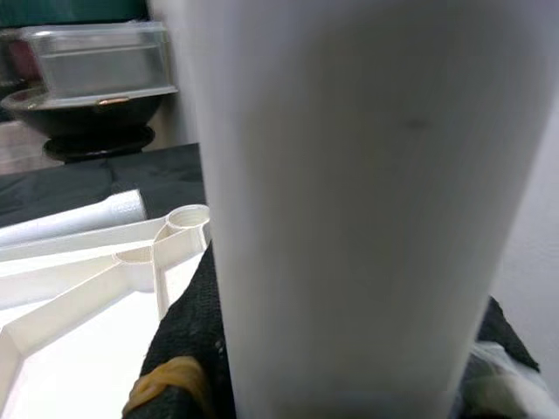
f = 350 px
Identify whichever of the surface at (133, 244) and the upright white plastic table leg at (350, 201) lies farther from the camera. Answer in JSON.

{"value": "surface at (133, 244)"}

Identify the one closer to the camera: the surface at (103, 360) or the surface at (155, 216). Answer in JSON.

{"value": "surface at (103, 360)"}

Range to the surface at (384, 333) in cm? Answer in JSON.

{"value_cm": 6.0}

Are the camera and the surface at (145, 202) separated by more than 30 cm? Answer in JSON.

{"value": true}

